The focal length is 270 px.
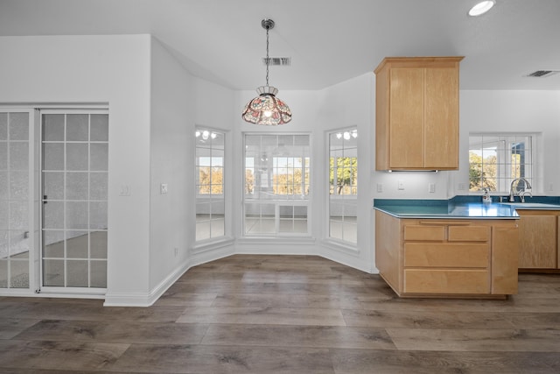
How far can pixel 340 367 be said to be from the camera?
1892 millimetres

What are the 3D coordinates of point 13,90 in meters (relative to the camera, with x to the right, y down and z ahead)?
(-2.86, -1.03, 2.85)

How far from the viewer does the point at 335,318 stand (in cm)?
253

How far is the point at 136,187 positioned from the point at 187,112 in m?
1.46

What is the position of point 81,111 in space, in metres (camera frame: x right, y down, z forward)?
(-2.19, -0.83, 2.93)

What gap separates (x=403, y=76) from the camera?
3.31 meters

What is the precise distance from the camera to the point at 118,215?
280 centimetres

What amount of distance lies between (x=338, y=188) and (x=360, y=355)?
8.73 feet

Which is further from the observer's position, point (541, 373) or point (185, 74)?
point (185, 74)

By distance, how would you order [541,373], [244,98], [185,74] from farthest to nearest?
[244,98]
[185,74]
[541,373]

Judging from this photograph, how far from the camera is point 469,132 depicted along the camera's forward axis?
4355 millimetres

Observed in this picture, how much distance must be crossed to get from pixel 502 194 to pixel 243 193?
4284 mm

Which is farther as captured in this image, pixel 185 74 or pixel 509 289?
pixel 185 74

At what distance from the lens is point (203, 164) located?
167 inches

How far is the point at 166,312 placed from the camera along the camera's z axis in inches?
104

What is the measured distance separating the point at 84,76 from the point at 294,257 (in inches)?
144

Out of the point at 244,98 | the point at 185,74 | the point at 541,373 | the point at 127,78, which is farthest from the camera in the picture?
the point at 244,98

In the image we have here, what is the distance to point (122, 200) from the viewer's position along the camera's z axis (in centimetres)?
280

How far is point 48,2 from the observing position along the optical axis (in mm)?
2324

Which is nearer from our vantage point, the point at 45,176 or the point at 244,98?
the point at 45,176

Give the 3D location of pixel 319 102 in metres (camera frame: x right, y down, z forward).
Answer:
(0.67, -1.43, 4.47)

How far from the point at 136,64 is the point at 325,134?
9.23 ft

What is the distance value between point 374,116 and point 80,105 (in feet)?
11.8
